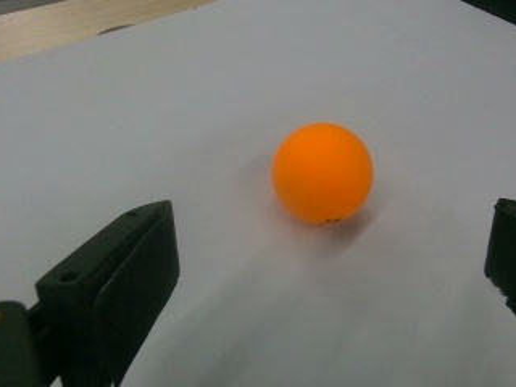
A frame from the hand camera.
Looking at the orange ball near [321, 162], how wide is it? 3.8 cm
How far does the orange ball near [321, 162] lie from the point of view of this shot? 12.6 cm
